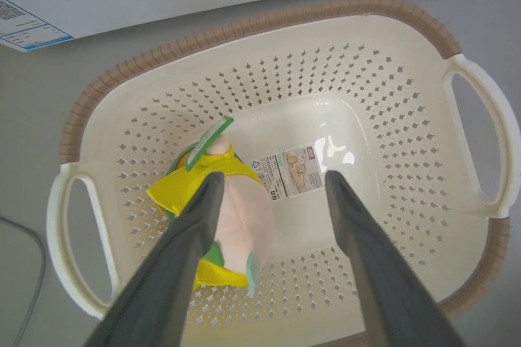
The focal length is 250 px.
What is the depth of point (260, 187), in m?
0.201
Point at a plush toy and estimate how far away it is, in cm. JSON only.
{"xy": [241, 217], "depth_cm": 17.5}
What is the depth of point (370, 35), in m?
0.198
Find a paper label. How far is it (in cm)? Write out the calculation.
Location: (291, 171)
Edge pixels: (280, 153), (292, 197)
Size in pixels = sqrt((292 - 280)^2 + (197 - 153)^2) = 46 px
Physical size: about 5.9 cm
Distance from the camera = focal length * physical size / size in pixels = 250 * 5.9 / 46 = 32.1 cm
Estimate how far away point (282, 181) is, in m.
0.325
